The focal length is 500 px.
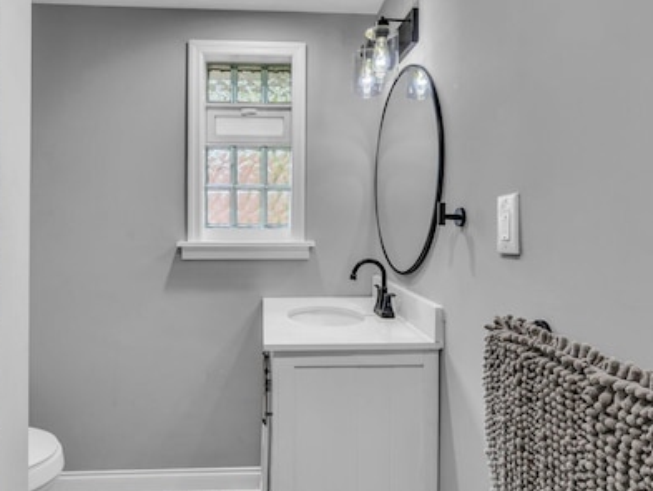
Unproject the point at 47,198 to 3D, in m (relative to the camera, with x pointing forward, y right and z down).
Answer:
(2.25, -1.32, -0.22)

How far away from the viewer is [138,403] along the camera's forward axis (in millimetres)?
2352

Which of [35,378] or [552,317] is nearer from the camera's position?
[552,317]

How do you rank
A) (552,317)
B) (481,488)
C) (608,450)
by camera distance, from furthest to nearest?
1. (481,488)
2. (552,317)
3. (608,450)

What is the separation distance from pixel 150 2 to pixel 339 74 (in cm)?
96

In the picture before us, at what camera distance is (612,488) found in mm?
718

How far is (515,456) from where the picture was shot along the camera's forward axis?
3.24 ft

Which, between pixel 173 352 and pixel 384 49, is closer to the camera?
pixel 384 49

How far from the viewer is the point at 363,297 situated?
8.17 ft

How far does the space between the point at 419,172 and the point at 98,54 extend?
1623 mm

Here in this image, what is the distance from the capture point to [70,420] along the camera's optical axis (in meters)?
2.31

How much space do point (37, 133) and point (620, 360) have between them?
239 centimetres

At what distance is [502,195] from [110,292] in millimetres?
1846

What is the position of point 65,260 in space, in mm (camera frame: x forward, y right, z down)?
(2276, -1239, 68)

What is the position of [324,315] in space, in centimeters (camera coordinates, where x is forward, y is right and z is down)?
(224, -1, 31)

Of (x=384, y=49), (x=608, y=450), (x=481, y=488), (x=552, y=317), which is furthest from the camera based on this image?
(x=384, y=49)

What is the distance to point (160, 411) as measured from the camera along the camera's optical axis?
2.37m

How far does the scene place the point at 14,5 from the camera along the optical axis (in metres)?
1.12

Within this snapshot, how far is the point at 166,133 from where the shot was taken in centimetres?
232

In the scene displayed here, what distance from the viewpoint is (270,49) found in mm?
2362

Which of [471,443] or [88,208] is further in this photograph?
[88,208]

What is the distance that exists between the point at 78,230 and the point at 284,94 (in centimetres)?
120

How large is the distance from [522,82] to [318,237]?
1453mm
